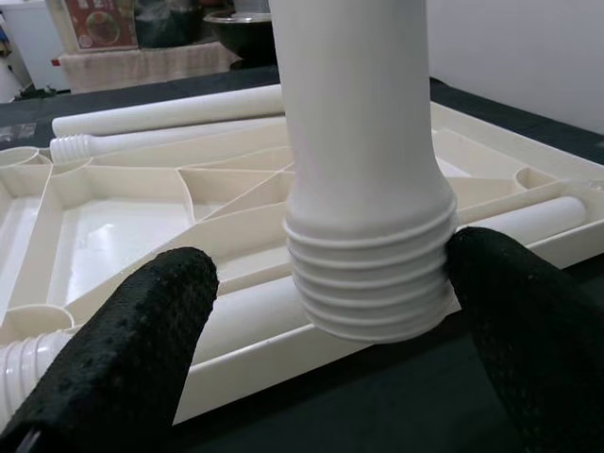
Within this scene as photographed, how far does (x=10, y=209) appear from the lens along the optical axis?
323 mm

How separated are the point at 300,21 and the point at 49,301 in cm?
23.4

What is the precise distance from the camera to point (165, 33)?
1.030m

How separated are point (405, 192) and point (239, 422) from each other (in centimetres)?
13.3

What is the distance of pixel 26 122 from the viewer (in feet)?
1.849

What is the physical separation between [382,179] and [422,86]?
0.023 m

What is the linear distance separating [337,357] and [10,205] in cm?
32.0

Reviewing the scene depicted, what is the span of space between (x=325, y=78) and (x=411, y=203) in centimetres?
3.4

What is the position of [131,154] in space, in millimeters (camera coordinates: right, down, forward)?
(-172, -69, 373)

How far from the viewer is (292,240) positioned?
9.9cm

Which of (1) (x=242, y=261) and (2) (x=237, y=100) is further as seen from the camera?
(2) (x=237, y=100)

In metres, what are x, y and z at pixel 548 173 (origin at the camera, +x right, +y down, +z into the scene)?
(0.200, -0.042, 0.317)

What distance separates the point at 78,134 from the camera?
1.257 feet

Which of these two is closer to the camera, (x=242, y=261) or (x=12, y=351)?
(x=12, y=351)

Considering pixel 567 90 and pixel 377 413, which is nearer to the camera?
pixel 377 413

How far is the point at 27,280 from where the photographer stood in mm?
228

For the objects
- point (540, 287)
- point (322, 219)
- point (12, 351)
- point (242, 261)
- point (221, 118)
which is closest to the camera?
point (540, 287)

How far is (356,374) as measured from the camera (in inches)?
7.35

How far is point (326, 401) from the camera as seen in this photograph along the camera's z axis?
0.175 m

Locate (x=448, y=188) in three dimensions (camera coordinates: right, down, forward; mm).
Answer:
(35, -9, 96)

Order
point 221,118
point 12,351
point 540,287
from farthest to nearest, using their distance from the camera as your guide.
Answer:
point 221,118
point 12,351
point 540,287

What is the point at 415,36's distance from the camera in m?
0.082

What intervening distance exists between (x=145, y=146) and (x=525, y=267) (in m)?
0.379
